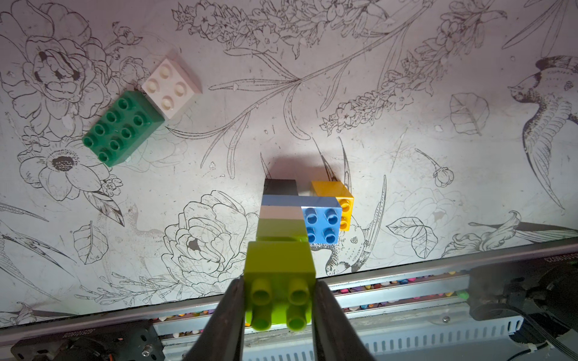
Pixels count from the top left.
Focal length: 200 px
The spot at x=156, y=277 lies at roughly 25 cm from the camera.
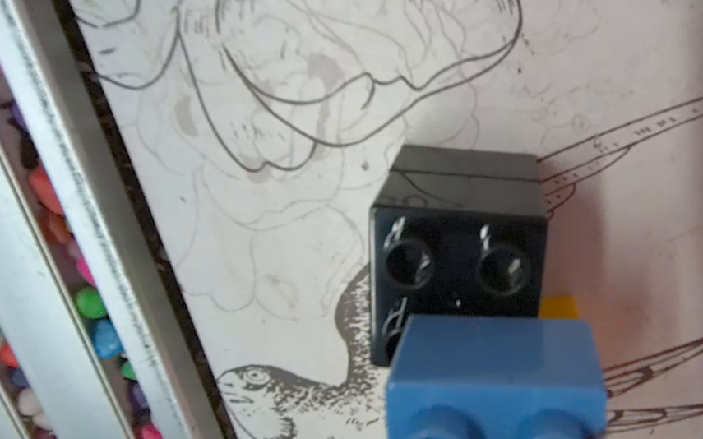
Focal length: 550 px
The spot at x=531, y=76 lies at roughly 12 cm from the camera.
